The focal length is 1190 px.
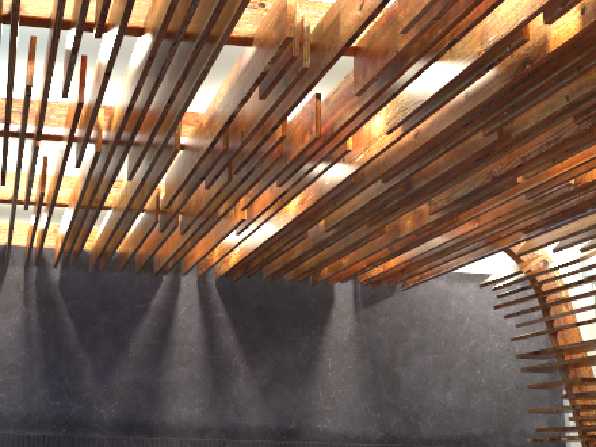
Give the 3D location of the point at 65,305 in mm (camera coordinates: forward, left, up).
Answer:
(9007, 1746, -607)

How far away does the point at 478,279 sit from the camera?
9867 millimetres

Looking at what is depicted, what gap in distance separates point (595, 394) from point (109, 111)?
11.4 ft

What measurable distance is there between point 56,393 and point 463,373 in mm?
3181

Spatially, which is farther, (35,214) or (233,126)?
(35,214)

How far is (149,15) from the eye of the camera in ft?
13.7

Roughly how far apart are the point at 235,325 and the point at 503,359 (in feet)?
7.18

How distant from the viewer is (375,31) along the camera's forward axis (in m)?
4.35

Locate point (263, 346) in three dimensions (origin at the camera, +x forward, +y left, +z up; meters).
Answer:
(9.33, 0.27, -0.92)

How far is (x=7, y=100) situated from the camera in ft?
15.4

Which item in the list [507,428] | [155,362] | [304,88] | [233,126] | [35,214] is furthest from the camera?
[507,428]

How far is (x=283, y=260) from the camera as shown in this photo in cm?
858

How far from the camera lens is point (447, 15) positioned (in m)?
3.84

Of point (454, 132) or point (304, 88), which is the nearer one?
point (304, 88)

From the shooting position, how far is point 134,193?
20.7 feet

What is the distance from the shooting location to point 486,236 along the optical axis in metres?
7.35

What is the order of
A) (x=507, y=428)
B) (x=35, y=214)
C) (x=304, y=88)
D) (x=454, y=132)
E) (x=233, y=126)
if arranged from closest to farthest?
(x=304, y=88), (x=454, y=132), (x=233, y=126), (x=35, y=214), (x=507, y=428)

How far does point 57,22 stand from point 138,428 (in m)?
5.60

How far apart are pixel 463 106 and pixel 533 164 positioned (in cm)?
96

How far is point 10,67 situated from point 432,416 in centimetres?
604

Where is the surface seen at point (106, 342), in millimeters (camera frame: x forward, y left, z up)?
(9032, 1438, -875)

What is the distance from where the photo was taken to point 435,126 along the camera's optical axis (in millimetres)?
5098
